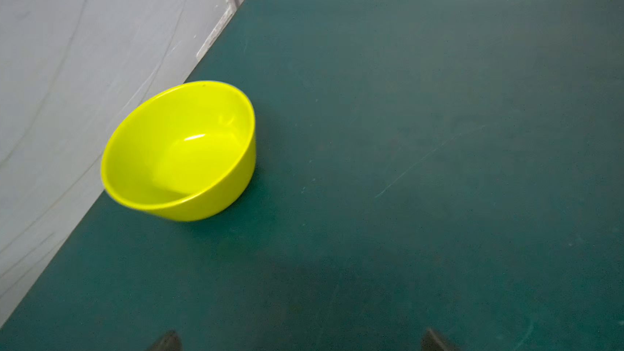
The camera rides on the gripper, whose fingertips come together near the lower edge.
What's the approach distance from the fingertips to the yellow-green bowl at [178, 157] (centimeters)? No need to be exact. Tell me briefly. Approx. 15 centimetres.
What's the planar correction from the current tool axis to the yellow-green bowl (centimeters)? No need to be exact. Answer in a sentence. You'd go 11 centimetres to the left and 3 centimetres up.
